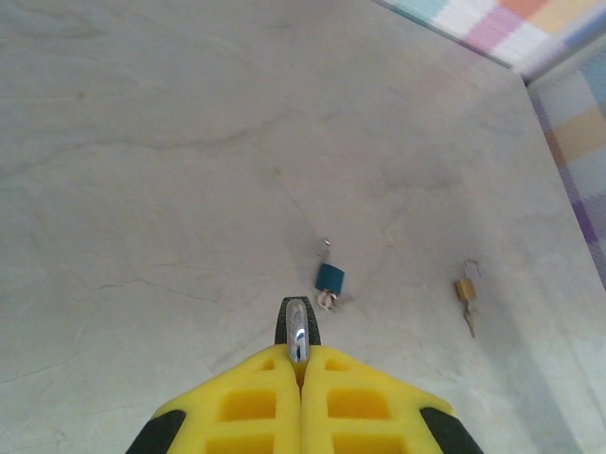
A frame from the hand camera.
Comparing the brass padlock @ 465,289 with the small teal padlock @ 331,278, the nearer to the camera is the small teal padlock.
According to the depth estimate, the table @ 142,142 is 0.316 meters from the camera.
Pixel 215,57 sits 0.390 meters from the camera.
